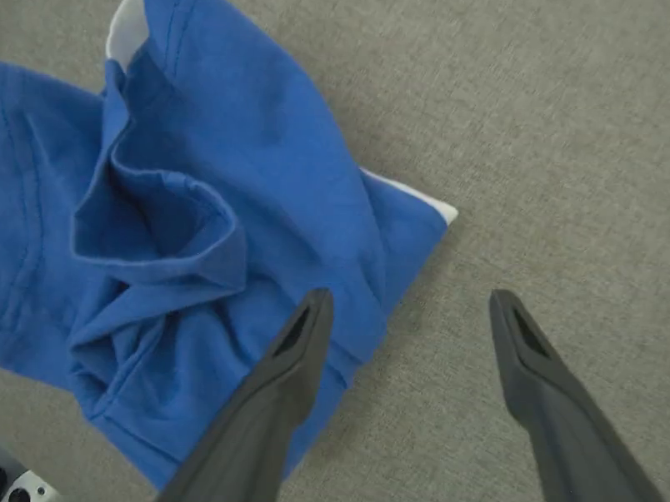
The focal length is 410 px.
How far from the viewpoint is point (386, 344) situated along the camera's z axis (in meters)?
0.184

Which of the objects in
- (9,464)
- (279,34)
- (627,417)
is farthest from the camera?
(9,464)

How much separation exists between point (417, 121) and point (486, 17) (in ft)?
0.216

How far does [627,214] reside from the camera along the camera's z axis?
167 millimetres

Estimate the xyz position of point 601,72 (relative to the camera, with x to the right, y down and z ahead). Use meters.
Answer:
(0.129, -0.088, 0.178)

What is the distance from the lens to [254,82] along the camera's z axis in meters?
0.159

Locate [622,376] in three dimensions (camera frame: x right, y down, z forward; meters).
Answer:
(0.126, 0.056, 0.161)

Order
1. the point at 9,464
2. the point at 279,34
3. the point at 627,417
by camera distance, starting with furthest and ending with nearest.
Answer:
the point at 9,464 > the point at 279,34 > the point at 627,417

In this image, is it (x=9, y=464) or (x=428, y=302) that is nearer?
(x=428, y=302)

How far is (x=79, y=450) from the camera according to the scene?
0.230m

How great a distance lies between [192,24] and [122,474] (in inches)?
8.25

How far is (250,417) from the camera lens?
0.073m

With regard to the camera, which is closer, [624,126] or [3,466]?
[624,126]

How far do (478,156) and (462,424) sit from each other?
0.122m

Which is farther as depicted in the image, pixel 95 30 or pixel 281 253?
pixel 95 30

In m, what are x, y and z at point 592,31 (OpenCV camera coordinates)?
(0.128, -0.111, 0.183)

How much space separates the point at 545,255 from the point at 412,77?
105 millimetres

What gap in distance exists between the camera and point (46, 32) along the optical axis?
0.228 m

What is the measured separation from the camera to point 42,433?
238mm

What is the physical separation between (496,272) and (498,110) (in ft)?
0.254

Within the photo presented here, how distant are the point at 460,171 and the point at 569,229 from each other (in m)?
0.056

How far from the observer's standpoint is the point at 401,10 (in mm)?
199

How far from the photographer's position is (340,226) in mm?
151
